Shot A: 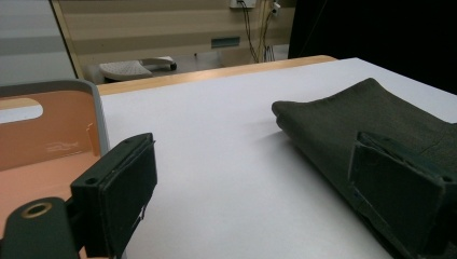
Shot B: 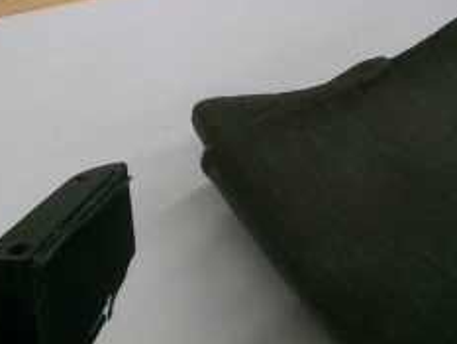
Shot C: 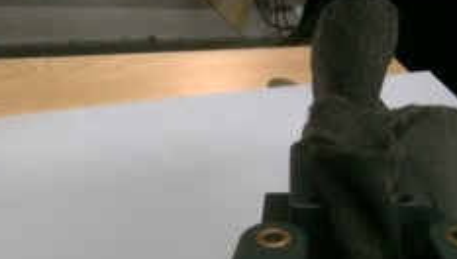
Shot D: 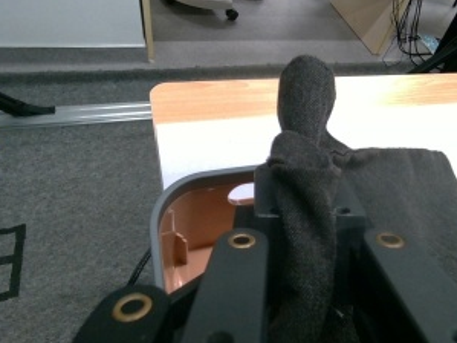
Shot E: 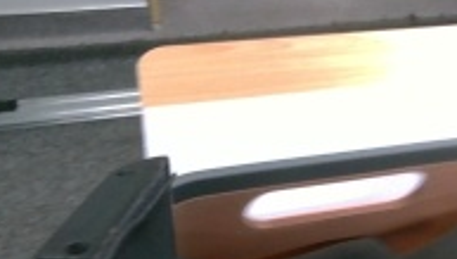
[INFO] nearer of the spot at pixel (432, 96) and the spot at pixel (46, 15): The spot at pixel (432, 96)
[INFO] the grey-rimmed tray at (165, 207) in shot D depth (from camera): 20.5cm
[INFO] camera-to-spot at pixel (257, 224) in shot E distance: 23.0cm
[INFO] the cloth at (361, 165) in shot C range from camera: 8.1cm
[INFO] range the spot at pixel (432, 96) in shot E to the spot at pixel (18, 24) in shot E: 125.7cm
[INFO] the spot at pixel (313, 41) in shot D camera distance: 169.3cm
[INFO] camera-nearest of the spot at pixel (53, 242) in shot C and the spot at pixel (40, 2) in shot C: The spot at pixel (53, 242) in shot C
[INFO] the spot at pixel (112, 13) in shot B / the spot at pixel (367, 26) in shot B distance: 20.4cm
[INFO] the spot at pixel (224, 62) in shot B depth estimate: 29.2cm
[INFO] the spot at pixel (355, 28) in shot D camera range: 181.3cm
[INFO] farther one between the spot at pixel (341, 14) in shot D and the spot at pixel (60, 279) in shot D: The spot at pixel (341, 14) in shot D
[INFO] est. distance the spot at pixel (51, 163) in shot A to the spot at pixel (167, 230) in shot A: 16.1cm
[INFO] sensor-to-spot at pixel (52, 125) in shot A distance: 24.3cm
